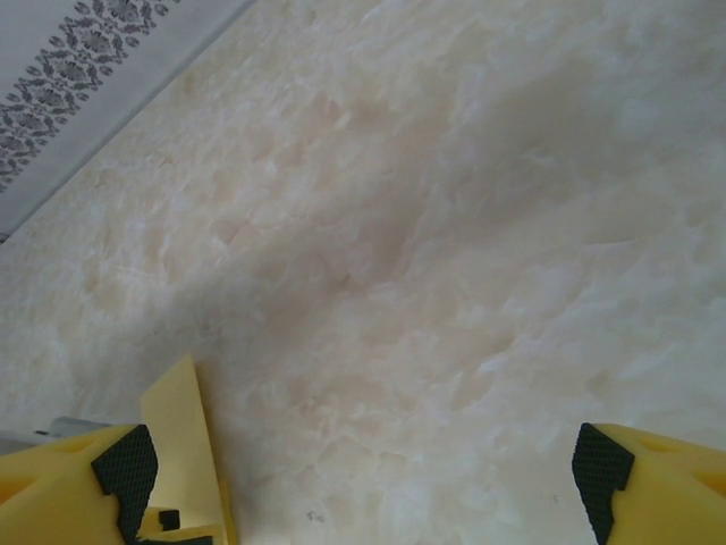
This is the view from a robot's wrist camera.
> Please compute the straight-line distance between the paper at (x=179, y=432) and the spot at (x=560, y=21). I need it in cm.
40.8
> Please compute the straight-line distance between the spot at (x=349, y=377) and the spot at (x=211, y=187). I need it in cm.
25.2
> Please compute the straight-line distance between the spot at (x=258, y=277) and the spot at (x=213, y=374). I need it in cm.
8.9
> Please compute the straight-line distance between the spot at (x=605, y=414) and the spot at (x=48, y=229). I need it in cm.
76.4
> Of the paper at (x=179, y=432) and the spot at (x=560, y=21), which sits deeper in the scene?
paper at (x=179, y=432)
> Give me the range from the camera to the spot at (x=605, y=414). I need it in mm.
205
